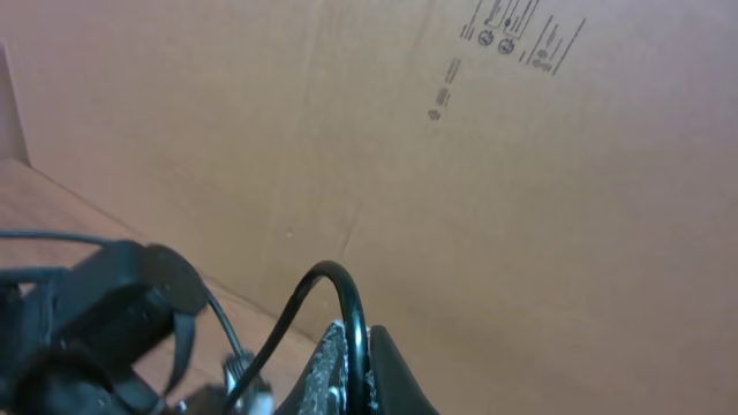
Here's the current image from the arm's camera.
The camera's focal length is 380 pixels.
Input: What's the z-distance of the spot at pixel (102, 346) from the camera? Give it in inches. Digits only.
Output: 8.5
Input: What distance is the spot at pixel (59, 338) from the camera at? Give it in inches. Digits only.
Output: 7.9
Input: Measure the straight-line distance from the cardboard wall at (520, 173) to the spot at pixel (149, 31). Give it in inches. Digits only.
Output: 23.6
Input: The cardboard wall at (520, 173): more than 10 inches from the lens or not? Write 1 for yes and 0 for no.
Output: 1
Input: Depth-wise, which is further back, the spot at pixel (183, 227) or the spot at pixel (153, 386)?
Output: spot at pixel (183, 227)
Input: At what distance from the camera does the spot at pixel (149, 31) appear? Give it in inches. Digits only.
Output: 23.3
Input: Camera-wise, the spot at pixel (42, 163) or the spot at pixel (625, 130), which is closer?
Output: spot at pixel (625, 130)
